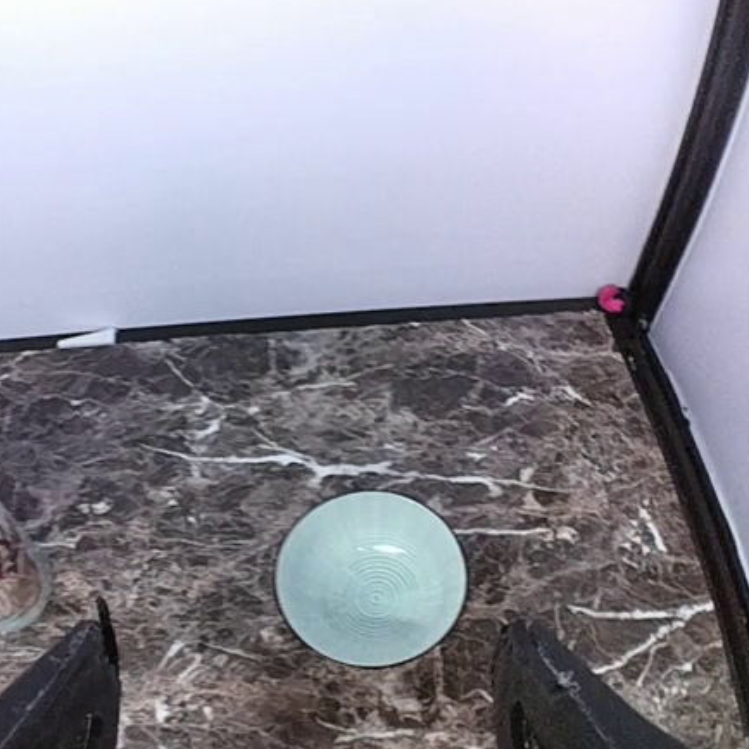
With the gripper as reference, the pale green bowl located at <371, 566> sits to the right.
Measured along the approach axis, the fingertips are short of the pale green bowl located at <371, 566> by 20.0 cm.
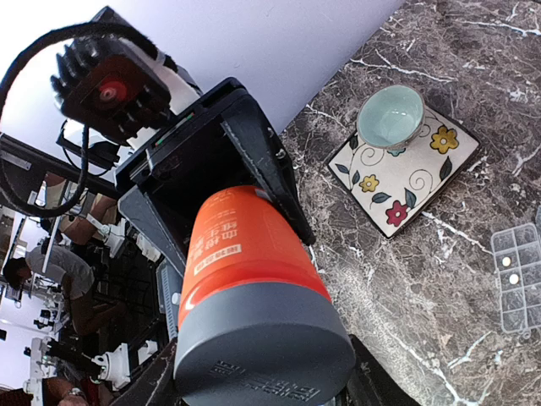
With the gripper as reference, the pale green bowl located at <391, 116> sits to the right.
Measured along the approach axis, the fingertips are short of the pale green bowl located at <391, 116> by 39.3 cm.
